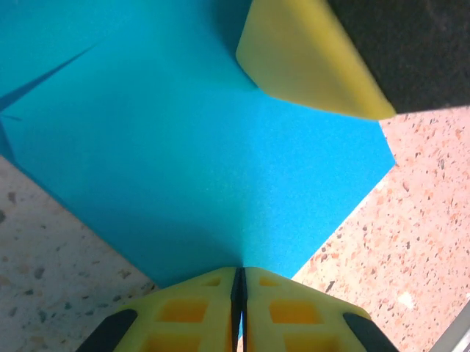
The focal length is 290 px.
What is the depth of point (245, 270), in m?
0.084
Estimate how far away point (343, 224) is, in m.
0.111
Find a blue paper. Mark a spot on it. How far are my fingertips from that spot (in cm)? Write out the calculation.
Where the fingertips would meet: pixel (238, 280), depth ~ 9.3 cm
Blue paper: pixel (200, 174), depth ~ 8.1 cm
Ahead = object depth - fingertip depth = 8.1 - 9.3 = -1.2 cm
Right of the fingertips ~ -1.1 cm
Down from the fingertips ~ -3.5 cm
Straight-line distance = sqrt(ahead**2 + right**2 + down**2) = sqrt((-1.2)**2 + (-1.1)**2 + (-3.5)**2) = 3.9 cm
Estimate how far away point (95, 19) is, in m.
0.063
